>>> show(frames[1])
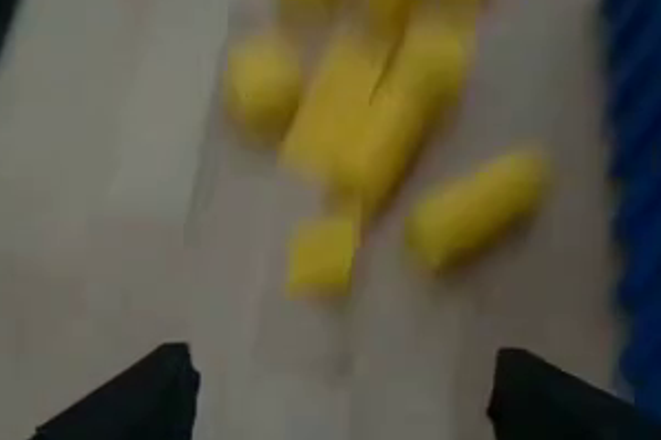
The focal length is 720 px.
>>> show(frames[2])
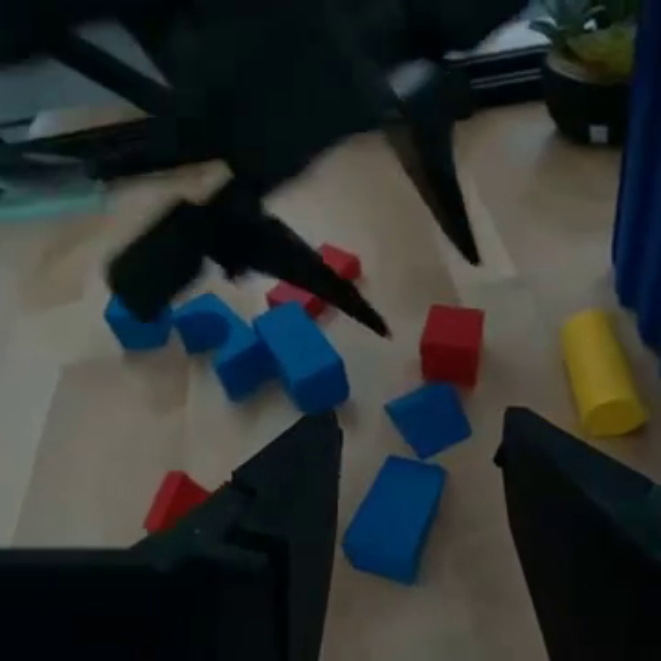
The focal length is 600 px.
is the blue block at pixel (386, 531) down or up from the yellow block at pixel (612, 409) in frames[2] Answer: down
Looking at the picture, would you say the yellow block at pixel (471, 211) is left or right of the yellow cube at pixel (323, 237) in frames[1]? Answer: right
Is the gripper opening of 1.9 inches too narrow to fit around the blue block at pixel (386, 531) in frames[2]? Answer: no
